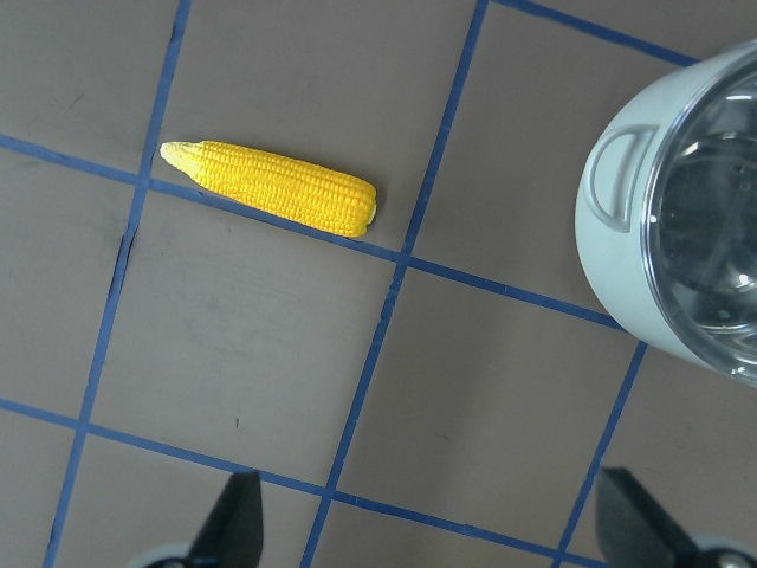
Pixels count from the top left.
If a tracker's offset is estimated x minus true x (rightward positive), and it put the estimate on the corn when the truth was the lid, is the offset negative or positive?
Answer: negative
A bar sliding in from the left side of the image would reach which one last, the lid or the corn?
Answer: the lid
